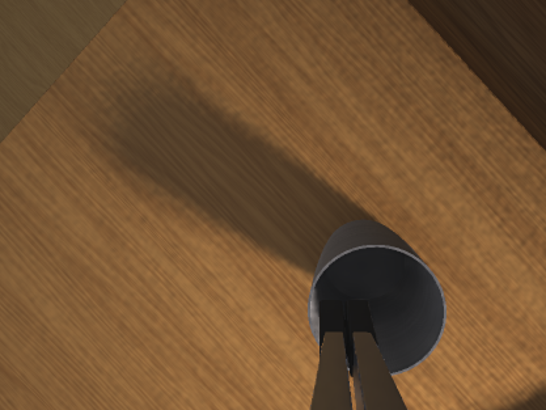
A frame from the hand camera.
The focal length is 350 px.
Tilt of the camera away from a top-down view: 13 degrees
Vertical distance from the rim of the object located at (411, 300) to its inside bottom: 9 centimeters
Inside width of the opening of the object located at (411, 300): 7 centimeters
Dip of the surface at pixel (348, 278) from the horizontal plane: 0 degrees
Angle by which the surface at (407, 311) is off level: 88 degrees
